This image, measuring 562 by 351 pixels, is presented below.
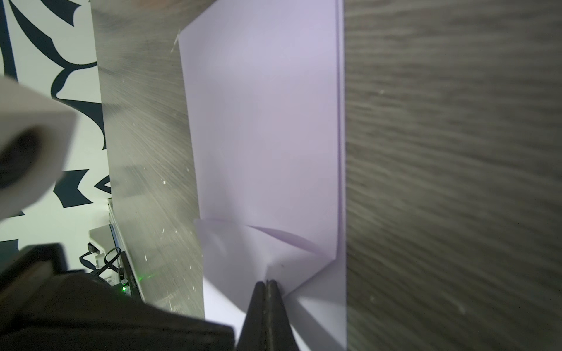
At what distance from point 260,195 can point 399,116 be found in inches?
2.42

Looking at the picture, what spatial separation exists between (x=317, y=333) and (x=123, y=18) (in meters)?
0.336

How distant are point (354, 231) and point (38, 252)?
0.486 ft

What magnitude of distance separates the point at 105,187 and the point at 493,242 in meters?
0.743

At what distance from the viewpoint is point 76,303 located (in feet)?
0.246

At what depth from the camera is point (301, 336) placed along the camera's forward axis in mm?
84

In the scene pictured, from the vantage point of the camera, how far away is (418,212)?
0.051 m

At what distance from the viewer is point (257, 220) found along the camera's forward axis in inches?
3.84

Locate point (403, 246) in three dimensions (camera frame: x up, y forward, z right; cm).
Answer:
(-1.8, 5.5, 3.7)

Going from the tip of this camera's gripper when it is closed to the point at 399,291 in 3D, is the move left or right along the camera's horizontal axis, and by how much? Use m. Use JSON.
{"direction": "right", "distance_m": 0.039}

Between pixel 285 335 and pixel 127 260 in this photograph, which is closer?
pixel 285 335

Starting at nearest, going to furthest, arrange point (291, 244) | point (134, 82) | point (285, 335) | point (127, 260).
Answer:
point (285, 335) < point (291, 244) < point (134, 82) < point (127, 260)

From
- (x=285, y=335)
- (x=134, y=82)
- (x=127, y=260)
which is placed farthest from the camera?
(x=127, y=260)

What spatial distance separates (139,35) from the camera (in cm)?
19.2

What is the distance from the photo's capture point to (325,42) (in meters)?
0.063

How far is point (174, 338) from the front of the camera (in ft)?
0.257

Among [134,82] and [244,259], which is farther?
[134,82]

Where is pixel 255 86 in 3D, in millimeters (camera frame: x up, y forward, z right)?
(38, 86, -6)

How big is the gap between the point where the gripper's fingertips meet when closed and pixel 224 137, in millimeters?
76

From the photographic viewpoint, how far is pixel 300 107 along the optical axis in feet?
0.236

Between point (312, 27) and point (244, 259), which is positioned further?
point (244, 259)

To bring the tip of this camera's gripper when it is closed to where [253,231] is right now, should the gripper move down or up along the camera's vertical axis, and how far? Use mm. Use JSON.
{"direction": "up", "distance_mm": 25}

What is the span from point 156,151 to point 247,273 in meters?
0.156

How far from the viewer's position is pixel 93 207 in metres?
0.565

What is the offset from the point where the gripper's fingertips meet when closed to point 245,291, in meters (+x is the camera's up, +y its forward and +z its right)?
(-0.011, 0.019, -0.013)

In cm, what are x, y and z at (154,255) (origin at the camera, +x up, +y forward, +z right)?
(-9.6, 25.8, -15.0)

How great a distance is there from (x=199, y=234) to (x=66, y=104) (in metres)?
0.565
